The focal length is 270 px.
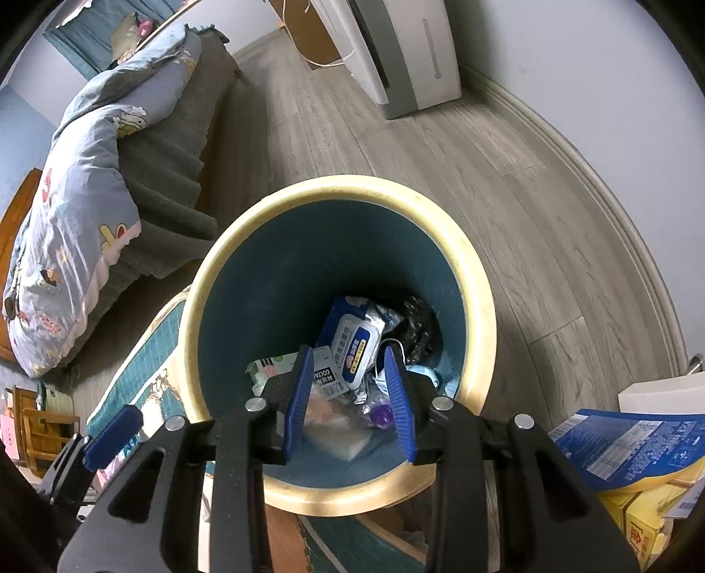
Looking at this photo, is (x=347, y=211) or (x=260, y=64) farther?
(x=260, y=64)

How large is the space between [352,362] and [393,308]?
91 millimetres

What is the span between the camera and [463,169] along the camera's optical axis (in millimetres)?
482

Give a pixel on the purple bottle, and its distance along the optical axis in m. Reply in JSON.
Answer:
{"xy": [380, 414], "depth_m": 0.326}

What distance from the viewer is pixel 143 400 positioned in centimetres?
26.3

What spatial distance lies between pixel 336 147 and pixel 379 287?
45.9cm

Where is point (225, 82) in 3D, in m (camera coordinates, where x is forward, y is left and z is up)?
(1.041, 0.671, 1.124)

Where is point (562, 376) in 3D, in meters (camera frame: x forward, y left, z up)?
(0.300, -0.325, -0.133)

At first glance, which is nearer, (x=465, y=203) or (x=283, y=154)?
(x=465, y=203)

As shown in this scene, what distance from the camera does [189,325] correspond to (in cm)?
22.2

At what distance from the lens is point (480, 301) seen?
0.141m

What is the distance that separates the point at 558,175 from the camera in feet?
1.301

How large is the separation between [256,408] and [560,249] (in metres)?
0.498

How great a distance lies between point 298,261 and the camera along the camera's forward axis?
0.289 metres

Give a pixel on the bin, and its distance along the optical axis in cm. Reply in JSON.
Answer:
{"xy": [344, 185], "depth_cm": 20.7}

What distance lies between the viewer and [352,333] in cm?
35.5

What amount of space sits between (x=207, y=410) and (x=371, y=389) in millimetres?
210

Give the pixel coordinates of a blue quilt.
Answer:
(83, 206)

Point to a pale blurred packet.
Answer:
[331, 427]

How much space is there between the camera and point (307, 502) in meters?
0.132

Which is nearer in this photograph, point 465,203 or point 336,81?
point 465,203
